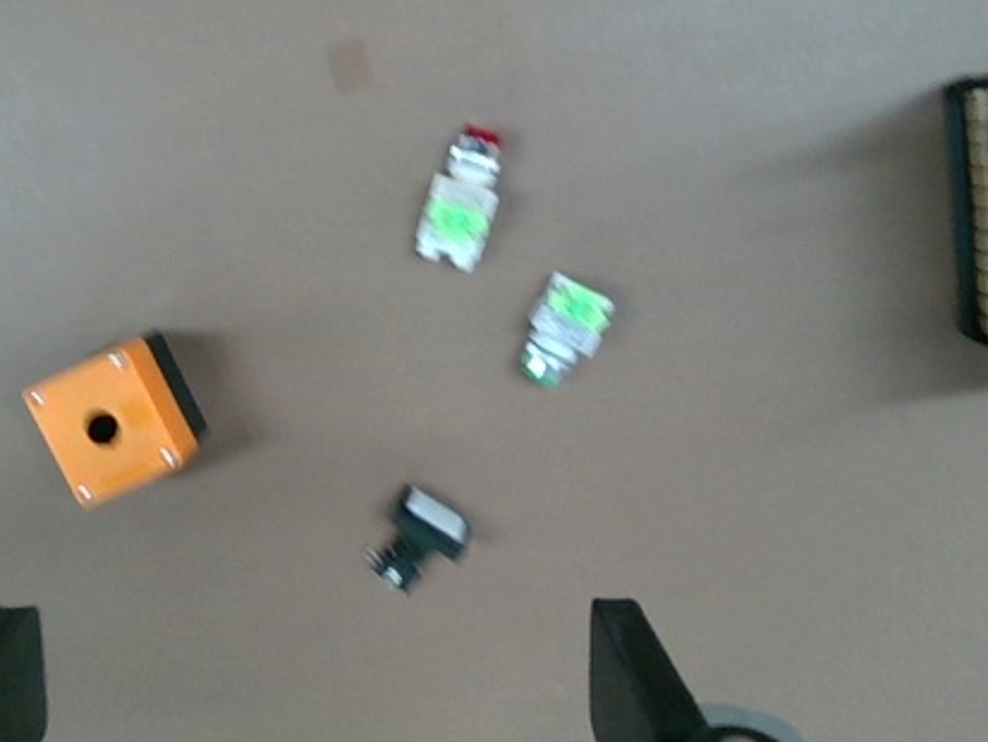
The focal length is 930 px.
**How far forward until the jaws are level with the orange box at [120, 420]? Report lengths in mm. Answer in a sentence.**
Looking down the gripper's axis, the fingertips are behind the orange box at [120, 420] by 379mm.

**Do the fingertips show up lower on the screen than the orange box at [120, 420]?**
Yes.

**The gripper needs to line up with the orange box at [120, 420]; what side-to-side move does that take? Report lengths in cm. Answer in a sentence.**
The horizontal offset in the image from the tool tip to the orange box at [120, 420] is 14.4cm left.

